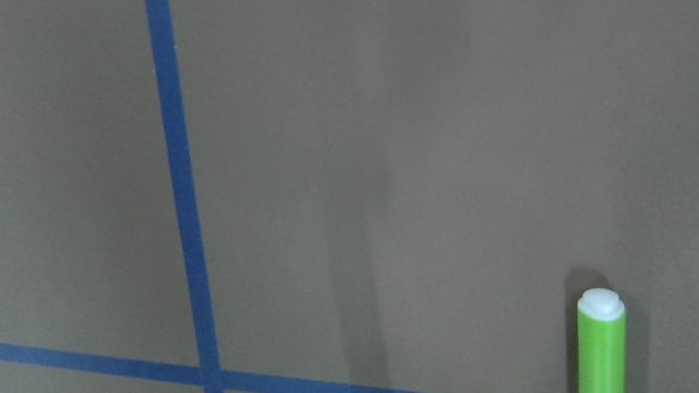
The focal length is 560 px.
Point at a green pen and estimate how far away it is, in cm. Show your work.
Pixel: (599, 362)
Opposite edges: (577, 355), (624, 355)
Span in pixels = 624 - 577 = 47 px
Physical span ~ 1.7 cm
Distance from the camera = focal length * physical span / span in pixels = 560 * 1.7 / 47 = 20.3 cm
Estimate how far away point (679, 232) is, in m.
0.19
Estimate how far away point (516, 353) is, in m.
0.22
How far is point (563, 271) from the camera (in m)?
0.21
